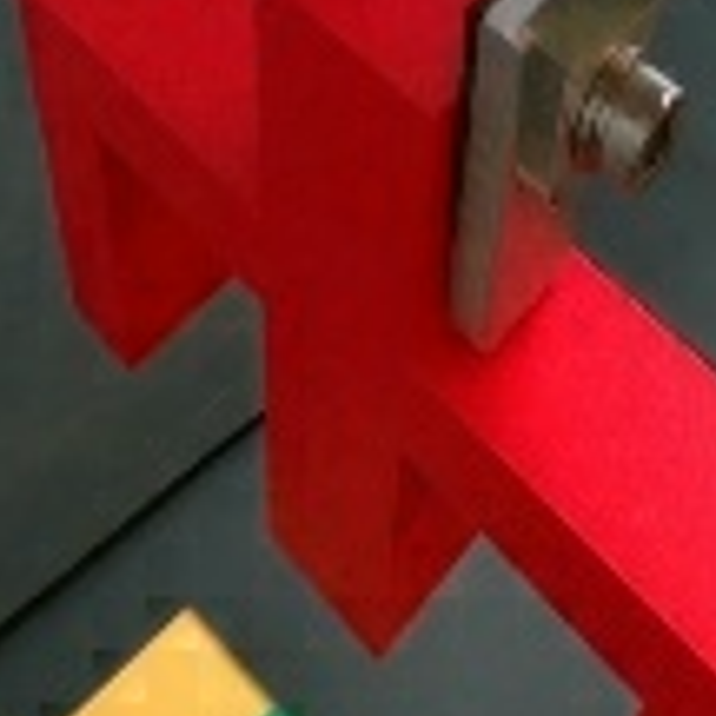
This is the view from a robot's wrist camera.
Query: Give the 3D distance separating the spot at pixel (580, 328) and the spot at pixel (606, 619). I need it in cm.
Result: 3.2 centimeters
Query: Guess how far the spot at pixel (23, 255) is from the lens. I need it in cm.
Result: 47.5 centimeters
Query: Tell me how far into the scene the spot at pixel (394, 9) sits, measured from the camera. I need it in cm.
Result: 12.6 centimeters
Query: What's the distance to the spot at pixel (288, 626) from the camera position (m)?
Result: 0.487 meters
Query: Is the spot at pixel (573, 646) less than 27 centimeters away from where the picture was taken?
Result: No
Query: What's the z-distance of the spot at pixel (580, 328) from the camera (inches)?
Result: 5.9 inches
